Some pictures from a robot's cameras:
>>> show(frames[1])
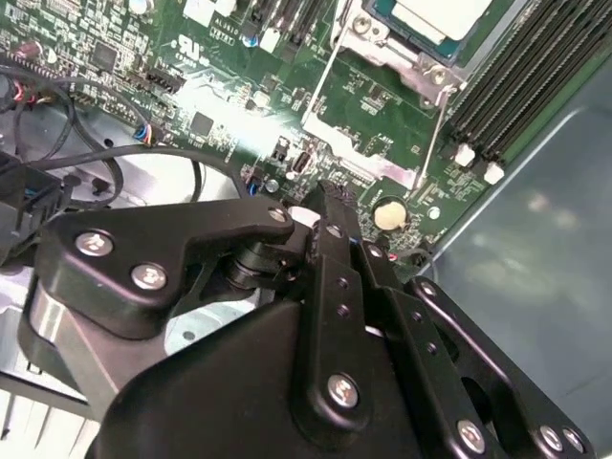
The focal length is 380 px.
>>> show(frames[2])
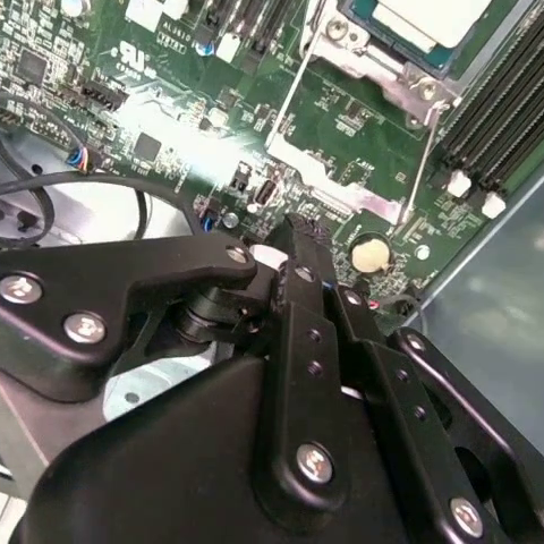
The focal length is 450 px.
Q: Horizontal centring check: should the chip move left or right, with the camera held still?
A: right
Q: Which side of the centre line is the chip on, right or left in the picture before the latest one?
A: left
